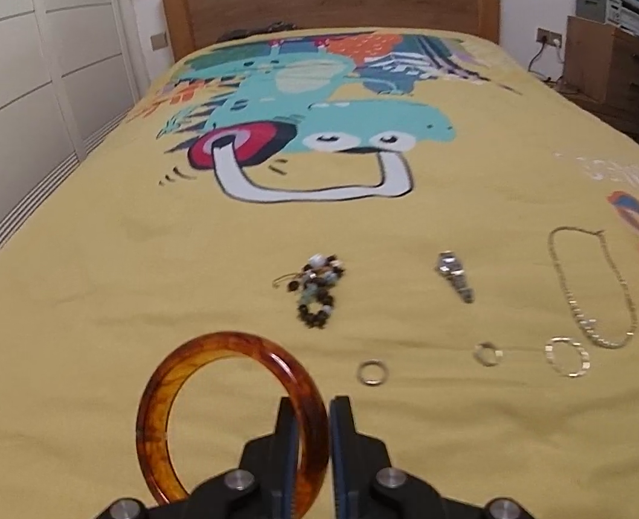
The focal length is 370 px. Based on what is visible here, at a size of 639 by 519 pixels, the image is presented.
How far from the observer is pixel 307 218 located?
1.280ft

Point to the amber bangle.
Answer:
(230, 423)

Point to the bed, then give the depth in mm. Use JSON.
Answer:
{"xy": [79, 279], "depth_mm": 373}

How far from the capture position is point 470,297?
0.288 meters

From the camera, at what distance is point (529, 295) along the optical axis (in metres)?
0.283

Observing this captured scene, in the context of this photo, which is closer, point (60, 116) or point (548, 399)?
point (548, 399)

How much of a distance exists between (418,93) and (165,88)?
86.2cm

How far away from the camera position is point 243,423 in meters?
0.225

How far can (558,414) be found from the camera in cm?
20.1

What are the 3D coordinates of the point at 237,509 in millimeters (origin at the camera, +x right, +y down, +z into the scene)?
(-18, 54, 66)

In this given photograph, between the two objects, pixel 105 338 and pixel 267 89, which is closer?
pixel 105 338

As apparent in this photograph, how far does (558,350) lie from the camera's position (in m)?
0.240

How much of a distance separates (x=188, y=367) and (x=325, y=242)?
24.7cm

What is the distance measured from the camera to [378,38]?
120.5cm

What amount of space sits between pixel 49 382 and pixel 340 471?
319mm

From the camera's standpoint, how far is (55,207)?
567 millimetres

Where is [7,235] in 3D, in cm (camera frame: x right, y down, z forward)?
(-87.9, -10.6, 77.6)

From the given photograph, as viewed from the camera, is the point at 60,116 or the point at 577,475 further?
the point at 60,116

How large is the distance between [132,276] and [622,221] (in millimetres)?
586
